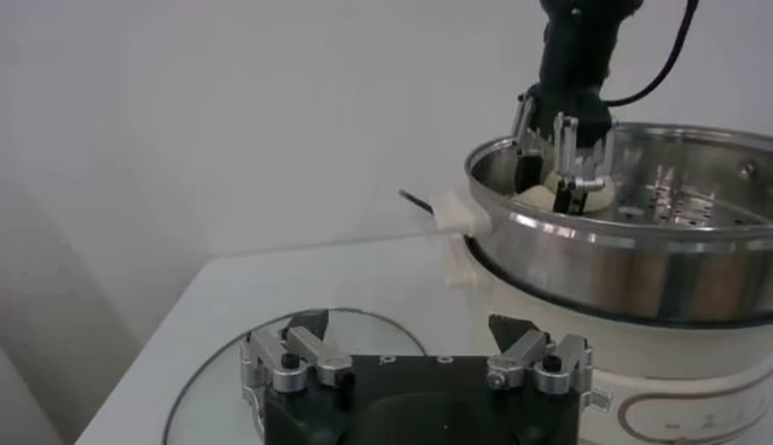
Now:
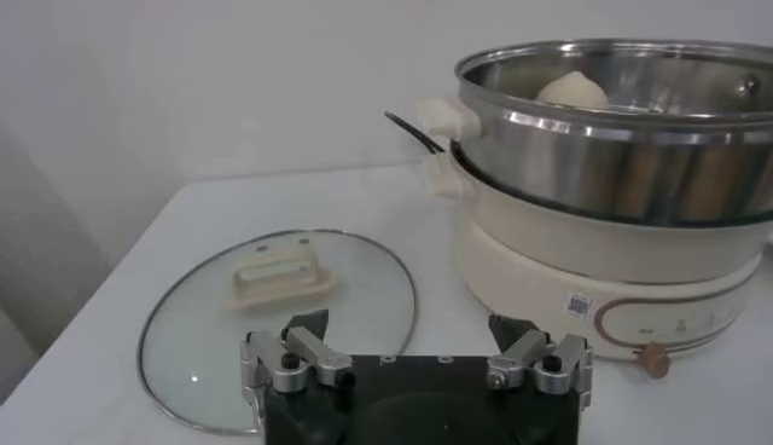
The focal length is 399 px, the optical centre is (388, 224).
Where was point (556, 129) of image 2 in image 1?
[561, 234]
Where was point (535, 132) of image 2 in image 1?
[542, 234]
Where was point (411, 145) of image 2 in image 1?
[426, 218]
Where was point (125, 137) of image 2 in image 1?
[155, 218]
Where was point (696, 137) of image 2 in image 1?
[700, 246]
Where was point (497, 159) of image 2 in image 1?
[508, 255]
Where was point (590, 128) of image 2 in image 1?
[594, 235]
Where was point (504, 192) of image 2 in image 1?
[517, 288]
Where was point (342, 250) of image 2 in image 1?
[361, 330]
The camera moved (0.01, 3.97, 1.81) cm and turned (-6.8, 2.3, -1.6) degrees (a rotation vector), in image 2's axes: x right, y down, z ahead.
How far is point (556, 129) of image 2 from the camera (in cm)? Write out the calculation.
In image 1: (561, 234)
Lens distortion: small
With the camera's turn undone = (561, 234) rotated by (6.8, -2.3, 1.6) degrees = (543, 191)
Shift in y = 191 − 129 = 62 px
Pixels from centre = 191 − 224 = -33 px
Depth = (focal length × move down − pixels from centre × move ahead) ÷ shift = (399 × 3.97 − (-33) × 1.81) ÷ 62 = (1584.03 − (-59.73)) ÷ 62 = 1643.76 ÷ 62 = 26.5 cm
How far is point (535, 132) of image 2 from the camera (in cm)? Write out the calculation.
In image 1: (542, 234)
Lens distortion: small
With the camera's turn undone = (542, 234) rotated by (6.8, -2.3, 1.6) degrees = (525, 191)
Shift in y = 191 − 132 = 59 px
Pixels from centre = 191 − 224 = -33 px
Depth = (focal length × move down − pixels from centre × move ahead) ÷ shift = (399 × 3.97 − (-33) × 1.81) ÷ 59 = (1584.03 − (-59.73)) ÷ 59 = 1643.76 ÷ 59 = 27.9 cm
